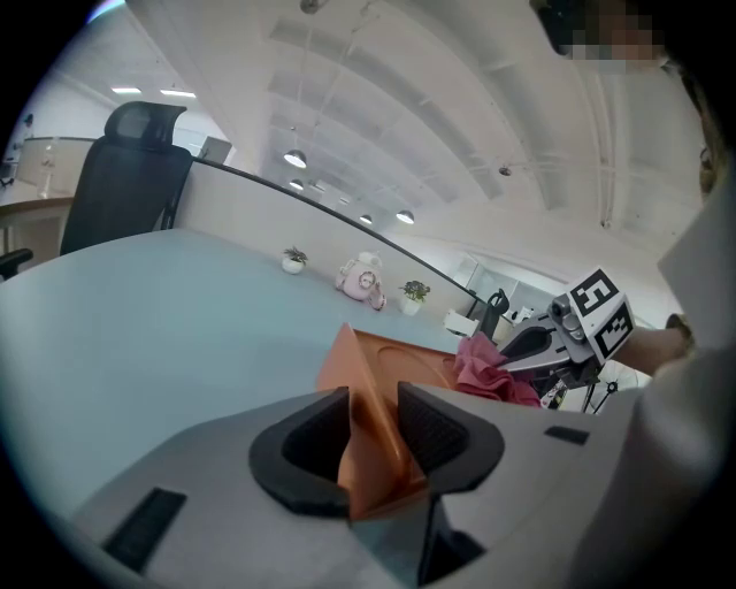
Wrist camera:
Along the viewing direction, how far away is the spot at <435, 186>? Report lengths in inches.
Somewhere near 157.1 inches.
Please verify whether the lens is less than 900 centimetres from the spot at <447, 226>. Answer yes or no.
Yes
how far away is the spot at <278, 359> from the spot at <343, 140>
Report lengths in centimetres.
Roughly 518.4 centimetres.
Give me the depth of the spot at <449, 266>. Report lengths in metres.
I'd estimate 4.765 metres.
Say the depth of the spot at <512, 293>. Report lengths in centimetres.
That's 410.3 centimetres.
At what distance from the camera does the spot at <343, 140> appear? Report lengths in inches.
136.9 inches, roughly.
